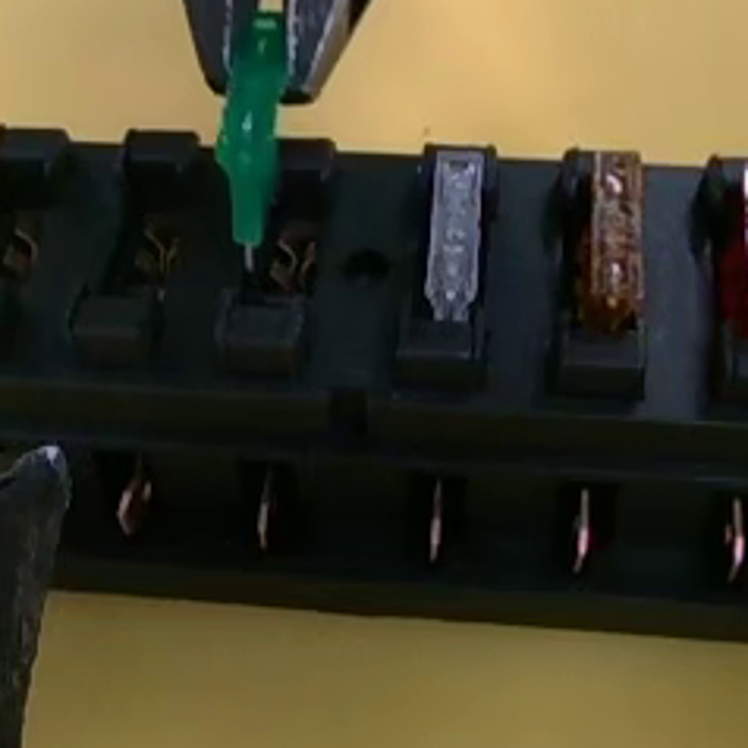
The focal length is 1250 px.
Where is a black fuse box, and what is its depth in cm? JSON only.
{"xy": [526, 422], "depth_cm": 12.3}
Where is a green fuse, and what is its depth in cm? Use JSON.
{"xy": [246, 149], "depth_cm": 12.6}
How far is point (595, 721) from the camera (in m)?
0.131
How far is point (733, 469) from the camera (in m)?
0.123
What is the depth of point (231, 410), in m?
0.127
